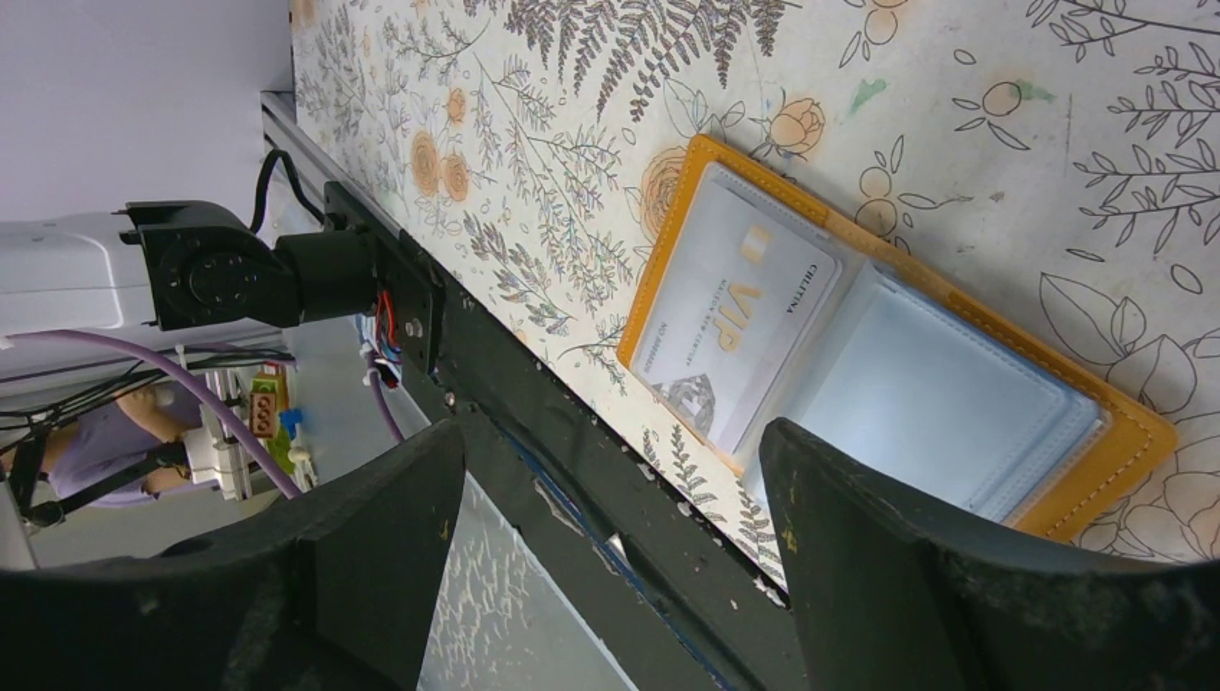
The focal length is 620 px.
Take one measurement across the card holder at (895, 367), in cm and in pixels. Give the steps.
Physical span ~ 15.6 cm
Edges: (649, 263), (1079, 529)
Span in the image = sqrt((1079 - 649)**2 + (529 - 263)**2) = 506 px
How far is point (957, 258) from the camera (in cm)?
16.6
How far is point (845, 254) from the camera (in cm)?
18.2
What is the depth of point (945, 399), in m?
0.16
